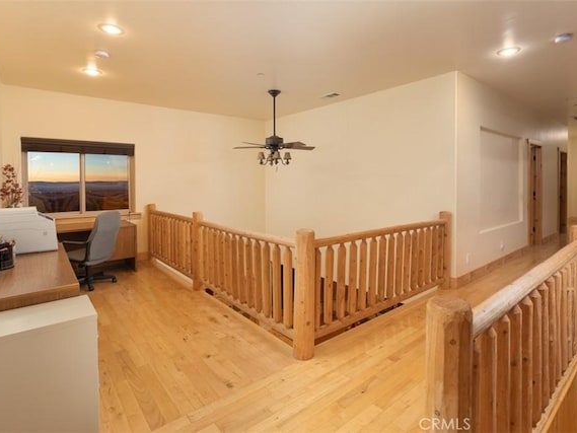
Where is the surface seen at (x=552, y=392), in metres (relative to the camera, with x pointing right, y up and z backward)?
(1.57, -1.05, -1.92)

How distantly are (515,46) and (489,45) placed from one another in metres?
0.27

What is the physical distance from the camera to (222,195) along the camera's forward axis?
6.59m

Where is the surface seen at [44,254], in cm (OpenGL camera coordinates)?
(-194, -30, -267)

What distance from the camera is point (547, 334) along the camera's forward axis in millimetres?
1753

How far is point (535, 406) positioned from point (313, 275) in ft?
4.87

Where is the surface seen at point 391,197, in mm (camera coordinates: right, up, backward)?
(1478, 276, -4669)

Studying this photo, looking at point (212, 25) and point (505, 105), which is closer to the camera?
point (212, 25)

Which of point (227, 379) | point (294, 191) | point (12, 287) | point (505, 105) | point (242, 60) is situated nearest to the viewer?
point (12, 287)

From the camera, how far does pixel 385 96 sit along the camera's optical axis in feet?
15.2

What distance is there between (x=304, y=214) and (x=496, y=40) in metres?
3.93

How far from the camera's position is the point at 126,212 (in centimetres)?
555

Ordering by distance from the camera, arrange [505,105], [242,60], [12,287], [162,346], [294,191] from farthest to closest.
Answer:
1. [294,191]
2. [505,105]
3. [242,60]
4. [162,346]
5. [12,287]

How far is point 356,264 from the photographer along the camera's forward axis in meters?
3.11

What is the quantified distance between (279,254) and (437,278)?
7.56 ft

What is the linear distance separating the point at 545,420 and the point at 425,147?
127 inches

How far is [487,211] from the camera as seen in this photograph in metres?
4.83

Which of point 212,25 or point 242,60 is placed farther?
point 242,60

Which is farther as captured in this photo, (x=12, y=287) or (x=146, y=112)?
(x=146, y=112)

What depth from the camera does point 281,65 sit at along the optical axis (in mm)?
3753

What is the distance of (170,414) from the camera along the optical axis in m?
1.97

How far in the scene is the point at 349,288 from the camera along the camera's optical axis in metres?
3.01

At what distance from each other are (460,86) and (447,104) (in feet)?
0.89
